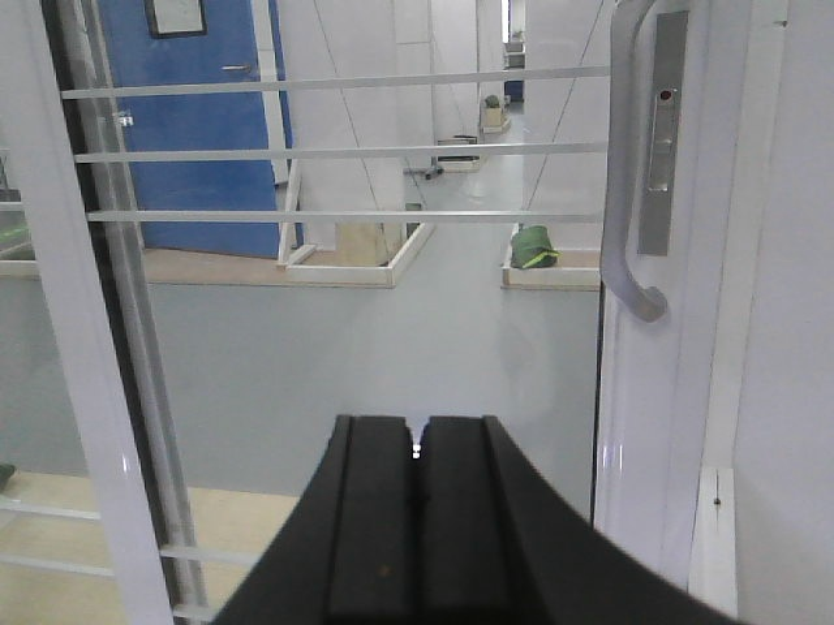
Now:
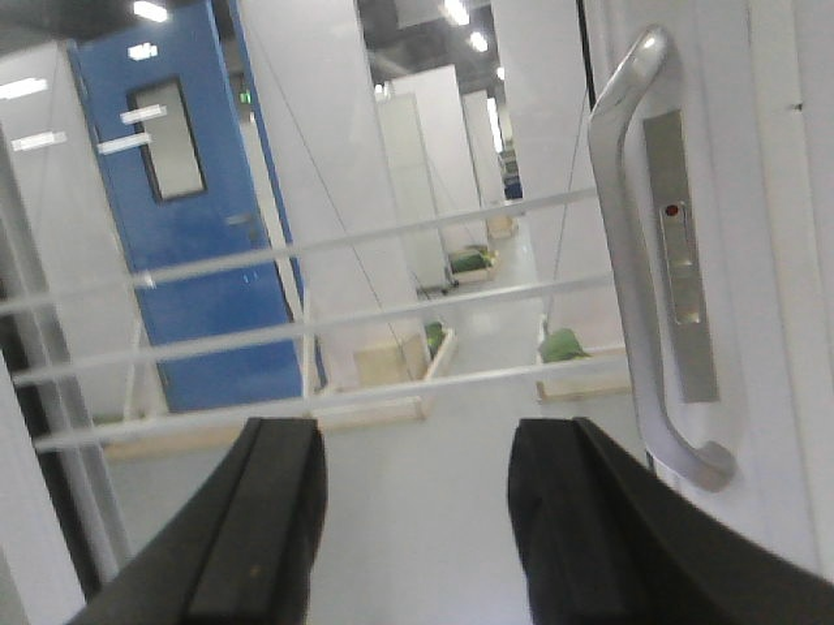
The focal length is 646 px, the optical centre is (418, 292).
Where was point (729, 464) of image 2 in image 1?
[662, 305]
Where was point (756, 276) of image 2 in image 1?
[718, 160]
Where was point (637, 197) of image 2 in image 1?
[640, 79]
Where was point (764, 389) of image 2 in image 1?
[703, 253]
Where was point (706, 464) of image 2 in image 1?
[647, 300]
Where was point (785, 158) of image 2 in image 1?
[762, 65]
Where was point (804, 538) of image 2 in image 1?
[707, 371]
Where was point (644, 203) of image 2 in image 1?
[644, 85]
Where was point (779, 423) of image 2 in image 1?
[708, 281]
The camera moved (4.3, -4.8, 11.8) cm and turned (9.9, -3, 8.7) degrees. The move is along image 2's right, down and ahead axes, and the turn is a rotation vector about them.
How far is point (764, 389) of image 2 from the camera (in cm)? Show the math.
Match in image 1: (703, 253)
Lens distortion: small
With the camera's turn undone = (703, 253) rotated by (-9.9, 3, -8.7) degrees = (743, 319)
Parallax in y = 319 - 389 = -70 px
Pixels from centre = 319 - 292 = 27 px
Depth = (focal length * move down - pixels from centre * move ahead) / parallax = (646 * (-4.8) - 27 * 11.8) / (-70) = (-3100.8 - 318.6) / (-70) = -3419.4 / (-70) = 48.8 cm
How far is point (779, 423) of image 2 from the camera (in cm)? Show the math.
Match in image 1: (708, 281)
Lens distortion: small
With the camera's turn undone = (708, 281) rotated by (-9.9, 3, -8.7) degrees = (755, 346)
Parallax in y = 346 - 423 = -77 px
Pixels from centre = 346 - 292 = 54 px
Depth = (focal length * move down - pixels from centre * move ahead) / parallax = (646 * (-4.8) - 54 * 11.8) / (-77) = (-3100.8 - 637.2) / (-77) = -3738 / (-77) = 48.5 cm
